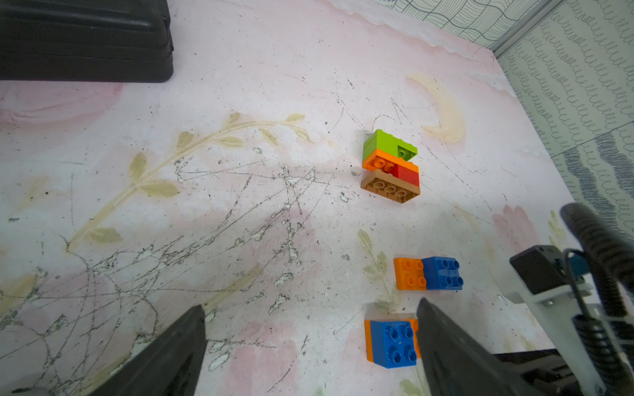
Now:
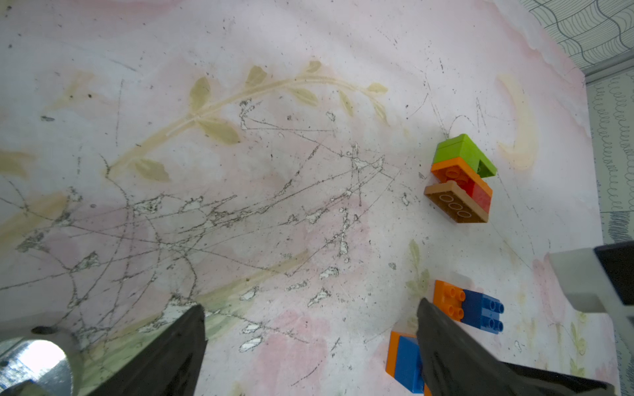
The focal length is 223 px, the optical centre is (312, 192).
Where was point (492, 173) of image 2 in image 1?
[415, 153]
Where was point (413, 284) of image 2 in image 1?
[371, 268]
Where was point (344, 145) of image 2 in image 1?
[275, 169]
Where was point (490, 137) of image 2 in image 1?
[414, 124]
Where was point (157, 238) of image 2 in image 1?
[116, 289]
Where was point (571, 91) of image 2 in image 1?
[483, 66]
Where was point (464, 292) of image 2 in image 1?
[420, 261]
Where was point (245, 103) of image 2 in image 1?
[178, 162]
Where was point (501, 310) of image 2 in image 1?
[456, 266]
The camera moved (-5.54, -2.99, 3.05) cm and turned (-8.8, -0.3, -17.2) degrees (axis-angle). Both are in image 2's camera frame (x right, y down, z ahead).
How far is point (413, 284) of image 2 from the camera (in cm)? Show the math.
Match in image 1: (371, 268)
Lens distortion: small
Without the rotation = (371, 268) rotated by (8.8, 0.3, 17.2) degrees = (351, 245)
Disparity in x = 351 - 413 = -62 px
Pixels from centre = 351 - 312 = 39 px
Depth = (focal length * move right - pixels from centre * move ahead) / disparity = (223 * (-5.54) - 39 * 3.05) / (-62) = (-1235.42 - 118.95) / (-62) = -1354.37 / (-62) = 21.8 cm
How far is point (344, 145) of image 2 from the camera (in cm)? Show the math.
Match in image 1: (275, 169)
Lens distortion: small
Without the rotation = (275, 169) rotated by (8.8, 0.3, 17.2) degrees = (289, 124)
Disparity in x = 289 - 344 = -55 px
Pixels from centre = 289 - 312 = -23 px
Depth = (focal length * move right - pixels from centre * move ahead) / disparity = (223 * (-5.54) - (-23) * 3.05) / (-55) = (-1235.42 - (-70.15)) / (-55) = -1165.27 / (-55) = 21.2 cm
